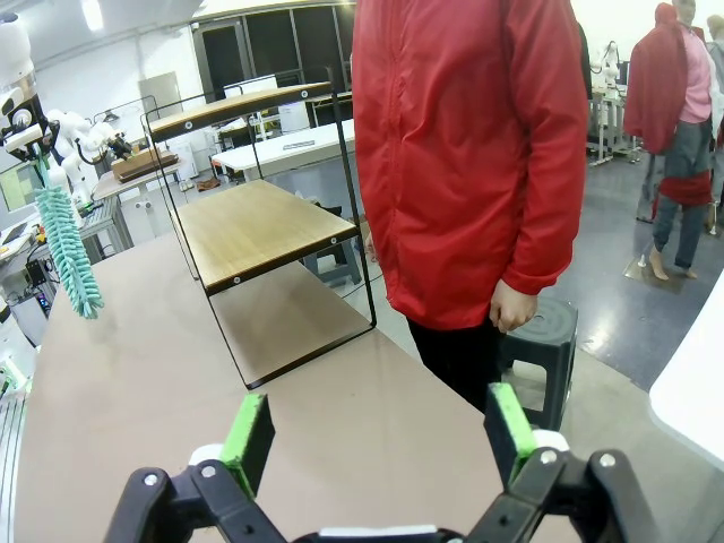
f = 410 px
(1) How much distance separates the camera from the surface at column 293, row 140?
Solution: Approximately 2.170 meters
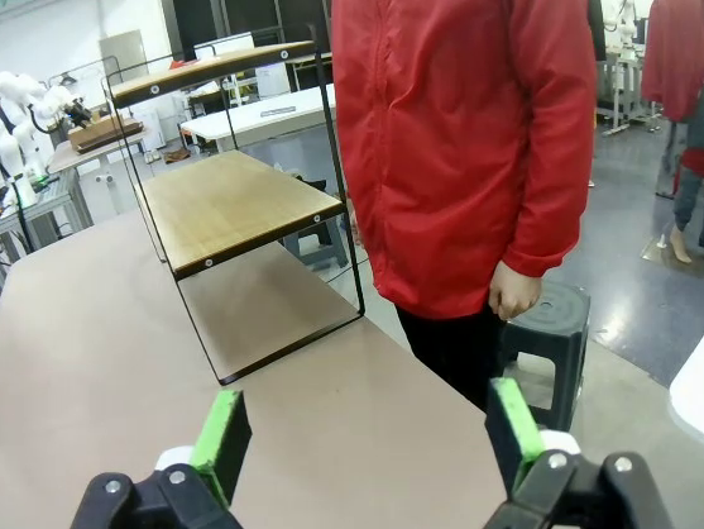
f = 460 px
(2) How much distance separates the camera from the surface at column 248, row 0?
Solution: Approximately 6.492 meters
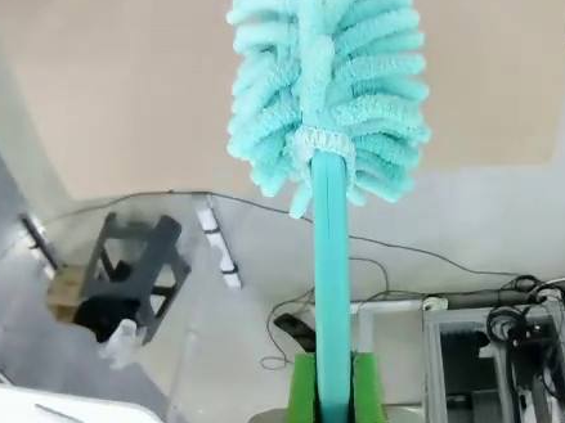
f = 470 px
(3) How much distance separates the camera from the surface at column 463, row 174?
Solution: Approximately 1.473 meters
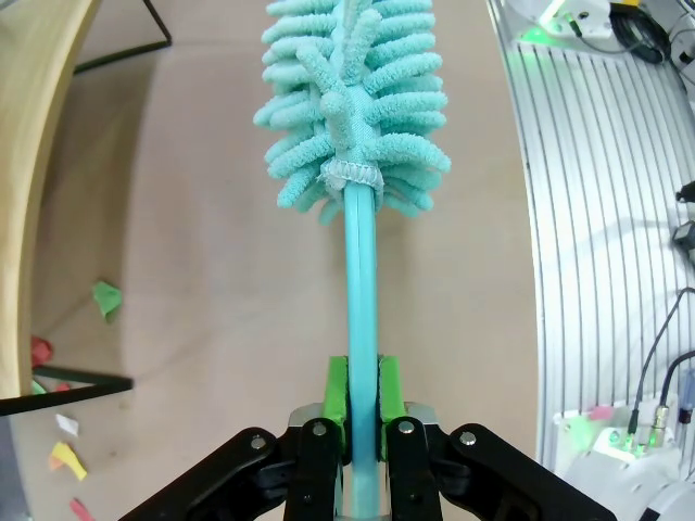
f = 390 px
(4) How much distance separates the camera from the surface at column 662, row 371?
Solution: Approximately 0.465 meters
